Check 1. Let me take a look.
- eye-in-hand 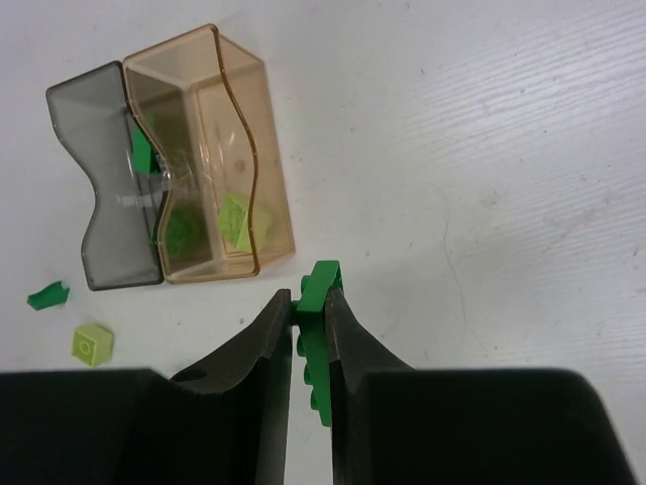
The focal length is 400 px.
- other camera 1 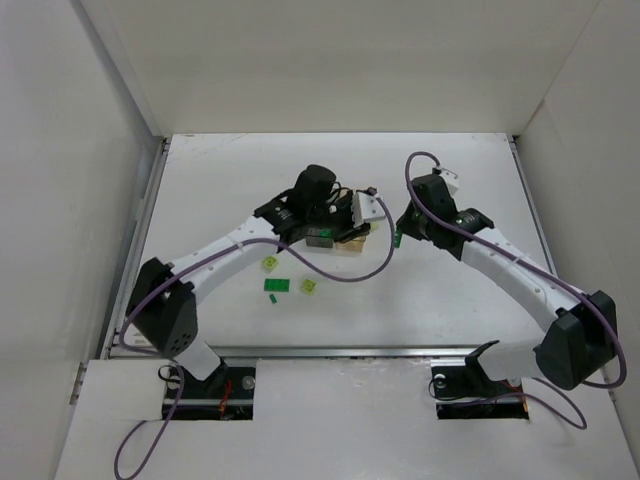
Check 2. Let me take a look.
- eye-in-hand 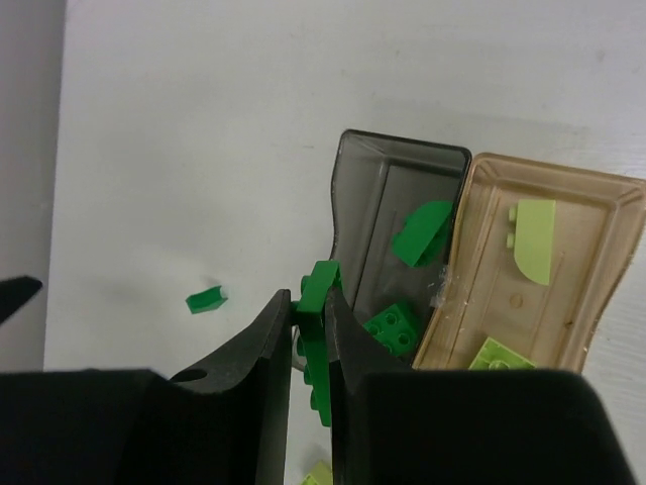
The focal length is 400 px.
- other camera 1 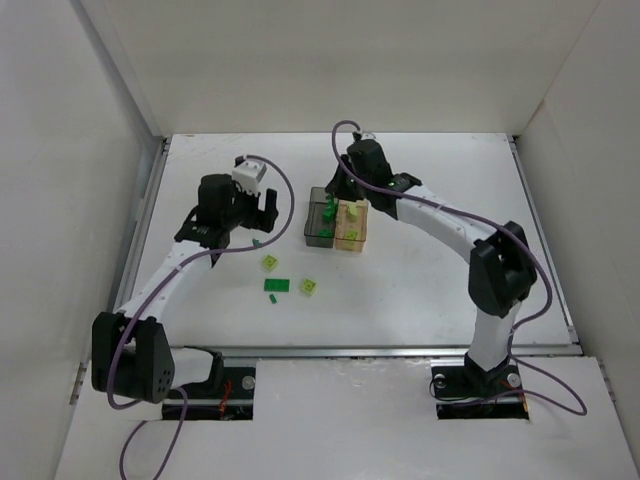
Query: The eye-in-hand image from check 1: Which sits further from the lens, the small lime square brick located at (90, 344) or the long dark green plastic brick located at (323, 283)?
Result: The small lime square brick.
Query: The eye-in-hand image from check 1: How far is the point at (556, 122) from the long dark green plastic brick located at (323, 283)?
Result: Approximately 19.1 cm.
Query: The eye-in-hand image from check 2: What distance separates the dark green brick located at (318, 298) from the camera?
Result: Approximately 13.8 cm.
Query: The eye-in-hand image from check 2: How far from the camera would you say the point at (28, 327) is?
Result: Approximately 60.2 cm.
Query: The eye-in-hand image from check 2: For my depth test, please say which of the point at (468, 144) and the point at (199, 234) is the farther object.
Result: The point at (199, 234).
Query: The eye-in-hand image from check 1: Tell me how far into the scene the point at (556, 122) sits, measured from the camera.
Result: Approximately 24.0 cm.
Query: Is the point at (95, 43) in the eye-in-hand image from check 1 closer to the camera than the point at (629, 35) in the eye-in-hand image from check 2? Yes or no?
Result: No.
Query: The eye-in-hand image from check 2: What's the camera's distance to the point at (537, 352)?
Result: Approximately 25.2 cm.
